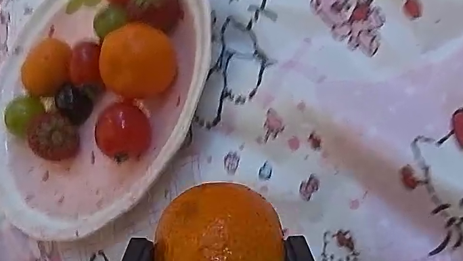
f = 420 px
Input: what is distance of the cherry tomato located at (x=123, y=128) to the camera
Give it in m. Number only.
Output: 0.222
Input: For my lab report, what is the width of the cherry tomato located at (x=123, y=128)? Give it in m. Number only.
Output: 0.032
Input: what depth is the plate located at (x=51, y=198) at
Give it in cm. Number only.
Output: 25.6
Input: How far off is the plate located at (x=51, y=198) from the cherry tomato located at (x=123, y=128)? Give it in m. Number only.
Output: 0.080
